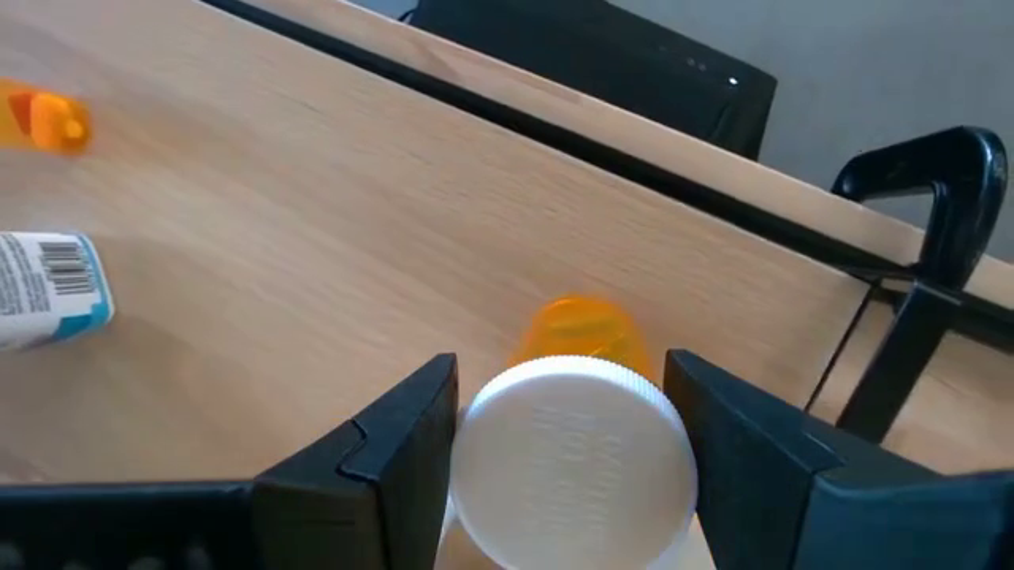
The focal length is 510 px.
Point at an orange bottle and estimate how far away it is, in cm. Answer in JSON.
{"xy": [585, 336], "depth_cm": 15.5}
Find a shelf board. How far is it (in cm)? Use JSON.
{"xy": [317, 238], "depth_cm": 17.9}
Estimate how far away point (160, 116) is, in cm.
18.5
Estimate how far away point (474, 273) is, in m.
0.170
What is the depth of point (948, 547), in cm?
4.4
